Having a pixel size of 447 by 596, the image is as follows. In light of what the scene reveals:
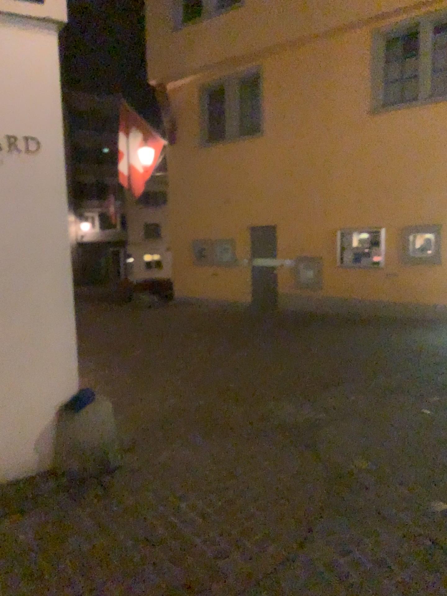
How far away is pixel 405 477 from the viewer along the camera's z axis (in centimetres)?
335

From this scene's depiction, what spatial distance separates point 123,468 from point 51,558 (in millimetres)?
945

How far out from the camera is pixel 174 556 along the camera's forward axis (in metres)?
2.56

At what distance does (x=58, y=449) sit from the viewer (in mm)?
3529

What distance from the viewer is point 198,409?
15.0 feet

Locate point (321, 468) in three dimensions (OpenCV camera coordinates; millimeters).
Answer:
(695, 1243, 3527)

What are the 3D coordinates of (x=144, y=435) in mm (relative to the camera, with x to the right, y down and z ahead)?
(-625, 1149, 4000)

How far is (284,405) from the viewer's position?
4688 mm

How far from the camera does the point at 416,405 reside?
15.1 ft

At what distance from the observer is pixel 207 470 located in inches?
137

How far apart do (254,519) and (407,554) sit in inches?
33.0

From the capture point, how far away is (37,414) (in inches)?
137

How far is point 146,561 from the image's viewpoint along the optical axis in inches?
99.2

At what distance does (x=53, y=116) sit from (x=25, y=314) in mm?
1339

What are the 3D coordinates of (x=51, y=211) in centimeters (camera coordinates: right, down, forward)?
(-117, -54, 341)

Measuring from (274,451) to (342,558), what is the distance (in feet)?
4.23

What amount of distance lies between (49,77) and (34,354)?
1.85 meters
